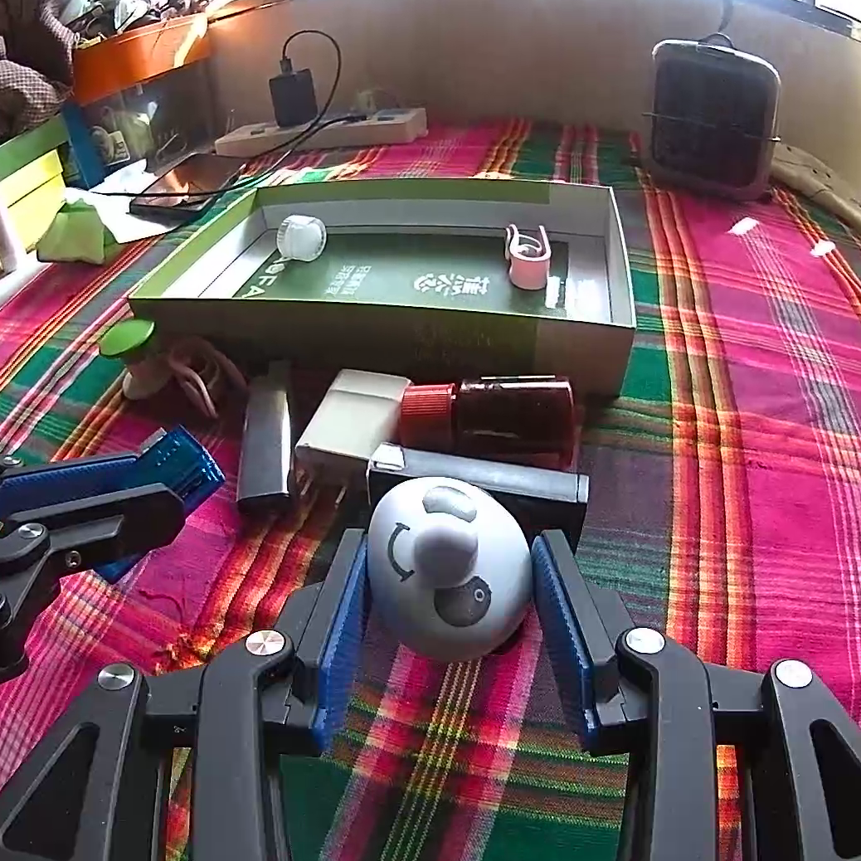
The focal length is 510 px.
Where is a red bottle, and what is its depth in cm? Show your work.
Location: (518, 419)
Endpoints: (402, 402), (575, 424)
Size in pixels = √((575 - 402)² + (424 - 402)²) = 174 px
Real size ≈ 5.7 cm
Distance from the camera = focal length × real size / size in pixels = 510 × 5.7 / 174 = 16.7 cm
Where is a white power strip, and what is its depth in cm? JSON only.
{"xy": [389, 127], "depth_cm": 47.5}
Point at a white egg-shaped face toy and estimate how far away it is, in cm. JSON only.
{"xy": [449, 557], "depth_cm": 10.2}
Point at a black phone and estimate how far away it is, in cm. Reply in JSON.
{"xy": [186, 191], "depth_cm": 39.7}
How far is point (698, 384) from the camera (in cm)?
20.4
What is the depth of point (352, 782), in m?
0.108
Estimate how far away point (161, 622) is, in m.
0.142
